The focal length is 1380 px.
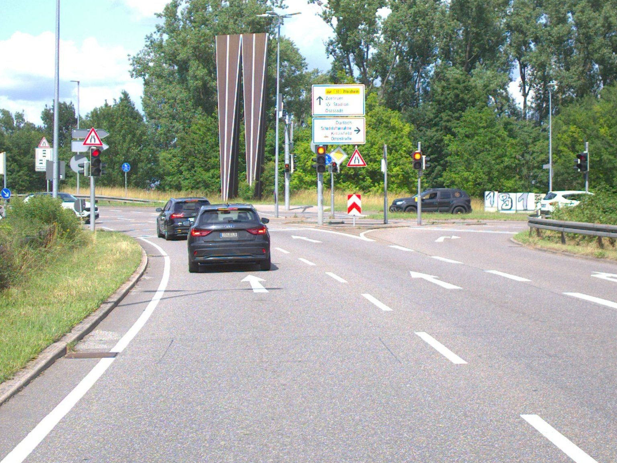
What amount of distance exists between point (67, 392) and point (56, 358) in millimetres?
1762

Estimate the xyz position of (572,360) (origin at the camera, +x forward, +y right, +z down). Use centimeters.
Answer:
(1309, 250, 121)

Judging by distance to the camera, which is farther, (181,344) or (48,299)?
(48,299)

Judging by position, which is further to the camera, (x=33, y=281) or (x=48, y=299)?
(x=33, y=281)

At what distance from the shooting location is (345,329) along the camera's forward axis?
53.0 feet

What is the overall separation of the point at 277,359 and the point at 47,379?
8.20ft

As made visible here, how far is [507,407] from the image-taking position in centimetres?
1023

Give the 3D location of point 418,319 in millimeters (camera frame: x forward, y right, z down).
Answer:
(17214, 1375, 1095)

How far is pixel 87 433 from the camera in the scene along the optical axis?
9052 mm

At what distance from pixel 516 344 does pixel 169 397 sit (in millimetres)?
5052

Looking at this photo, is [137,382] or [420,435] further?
[137,382]

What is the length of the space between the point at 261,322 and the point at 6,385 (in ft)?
21.5

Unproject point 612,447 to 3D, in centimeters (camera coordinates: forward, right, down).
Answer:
(855, 188, 132)

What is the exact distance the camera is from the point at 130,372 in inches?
484

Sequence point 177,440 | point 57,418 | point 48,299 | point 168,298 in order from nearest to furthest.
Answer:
point 177,440 < point 57,418 < point 48,299 < point 168,298

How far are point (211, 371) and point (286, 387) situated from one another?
1.24 meters

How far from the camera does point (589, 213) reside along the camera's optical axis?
139 feet

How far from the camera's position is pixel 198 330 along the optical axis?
53.3 feet

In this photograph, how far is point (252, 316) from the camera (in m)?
17.9

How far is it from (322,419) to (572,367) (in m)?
3.71

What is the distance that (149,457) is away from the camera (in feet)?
26.9

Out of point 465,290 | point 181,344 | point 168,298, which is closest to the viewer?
point 181,344

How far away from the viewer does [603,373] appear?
12.1 meters
